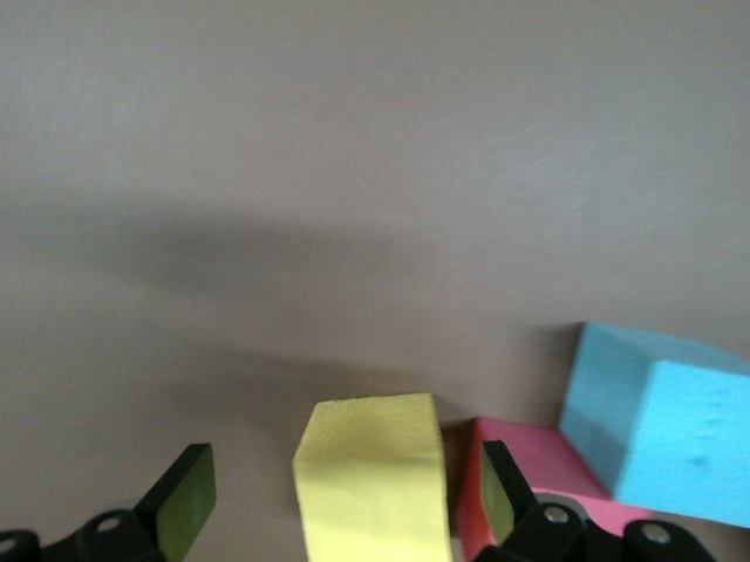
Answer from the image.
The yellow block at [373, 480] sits 16 mm from the gripper's fingertips.
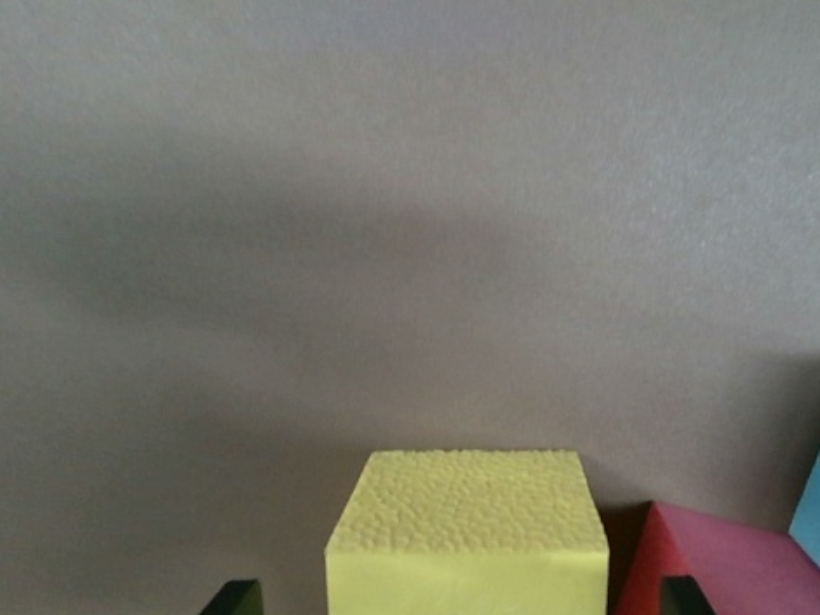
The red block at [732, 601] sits 63 mm from the gripper's fingertips.
